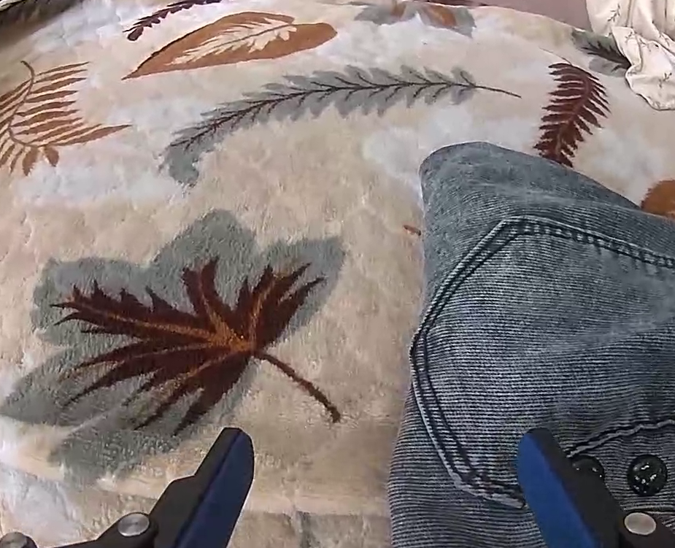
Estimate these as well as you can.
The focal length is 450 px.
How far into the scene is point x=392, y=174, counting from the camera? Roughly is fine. About 0.25 metres.
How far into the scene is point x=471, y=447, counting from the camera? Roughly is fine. 0.13 metres or so.
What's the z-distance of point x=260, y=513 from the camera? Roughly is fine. 0.14 metres.
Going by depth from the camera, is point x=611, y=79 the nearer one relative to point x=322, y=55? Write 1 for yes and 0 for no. 0
